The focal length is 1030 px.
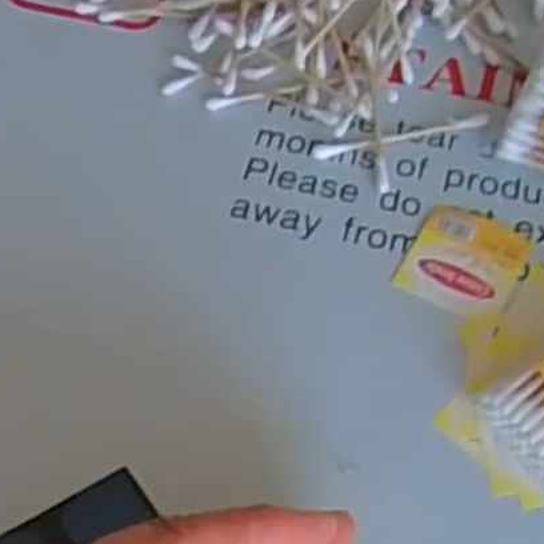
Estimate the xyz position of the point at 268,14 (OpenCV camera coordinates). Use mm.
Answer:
(-1, -103, 411)

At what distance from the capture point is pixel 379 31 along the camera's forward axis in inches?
16.96

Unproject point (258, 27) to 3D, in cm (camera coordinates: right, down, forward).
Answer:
(-0.6, -9.8, 41.5)

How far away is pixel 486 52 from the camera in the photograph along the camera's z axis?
432 mm

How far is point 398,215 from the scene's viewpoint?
1.270ft

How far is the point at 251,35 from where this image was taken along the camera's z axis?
0.414 metres

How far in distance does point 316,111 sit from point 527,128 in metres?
0.083

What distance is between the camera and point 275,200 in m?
0.391

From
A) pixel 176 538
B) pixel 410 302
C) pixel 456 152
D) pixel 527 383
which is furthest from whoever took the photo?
pixel 456 152

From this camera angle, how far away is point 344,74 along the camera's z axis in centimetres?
42.4

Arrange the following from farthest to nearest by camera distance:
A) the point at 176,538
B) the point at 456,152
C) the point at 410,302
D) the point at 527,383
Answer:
1. the point at 456,152
2. the point at 410,302
3. the point at 527,383
4. the point at 176,538

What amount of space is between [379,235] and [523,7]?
0.140 meters

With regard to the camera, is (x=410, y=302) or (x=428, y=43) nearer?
(x=410, y=302)

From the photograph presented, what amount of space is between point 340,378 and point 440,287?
0.160 feet

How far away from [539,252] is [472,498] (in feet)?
0.330

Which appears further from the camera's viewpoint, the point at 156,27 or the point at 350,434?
the point at 156,27

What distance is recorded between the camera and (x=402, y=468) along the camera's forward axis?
0.337 metres

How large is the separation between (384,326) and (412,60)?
13.0 centimetres

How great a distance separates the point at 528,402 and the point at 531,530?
0.040 metres

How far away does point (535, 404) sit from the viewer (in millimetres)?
324

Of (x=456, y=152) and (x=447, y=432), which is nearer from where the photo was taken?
(x=447, y=432)

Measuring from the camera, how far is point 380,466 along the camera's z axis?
341 mm

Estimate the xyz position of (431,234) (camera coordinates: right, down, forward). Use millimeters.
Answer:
(59, -14, 377)
